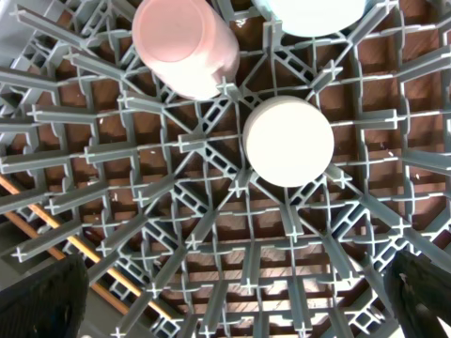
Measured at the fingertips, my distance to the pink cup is 15.6 cm.
